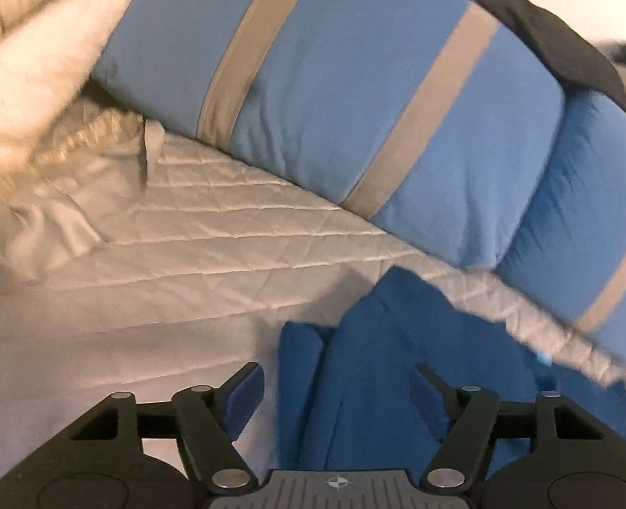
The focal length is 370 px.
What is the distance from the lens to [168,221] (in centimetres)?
32.3

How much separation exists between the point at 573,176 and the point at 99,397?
21.44 inches

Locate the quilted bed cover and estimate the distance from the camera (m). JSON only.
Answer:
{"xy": [170, 265], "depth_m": 0.286}

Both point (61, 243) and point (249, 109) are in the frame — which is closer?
point (61, 243)

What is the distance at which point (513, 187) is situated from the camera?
396mm

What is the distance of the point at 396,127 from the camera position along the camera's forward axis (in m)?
0.373

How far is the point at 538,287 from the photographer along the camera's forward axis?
43.9 cm

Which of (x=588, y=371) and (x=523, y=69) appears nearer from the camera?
(x=523, y=69)

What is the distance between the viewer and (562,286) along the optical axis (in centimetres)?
42.4

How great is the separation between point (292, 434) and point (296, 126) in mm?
307

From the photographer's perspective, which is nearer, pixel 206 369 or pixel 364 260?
pixel 206 369

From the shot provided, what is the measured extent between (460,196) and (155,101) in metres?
0.372

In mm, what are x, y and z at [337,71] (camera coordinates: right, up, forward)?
(24, 196, 352)

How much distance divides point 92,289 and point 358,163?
0.297 m

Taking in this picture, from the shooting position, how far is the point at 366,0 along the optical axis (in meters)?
0.324

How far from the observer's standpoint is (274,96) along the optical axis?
36.6 cm

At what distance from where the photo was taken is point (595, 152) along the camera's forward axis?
0.361m

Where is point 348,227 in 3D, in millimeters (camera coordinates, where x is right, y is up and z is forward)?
(41, 31, 425)

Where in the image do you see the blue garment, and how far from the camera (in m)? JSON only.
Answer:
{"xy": [380, 377], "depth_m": 0.237}
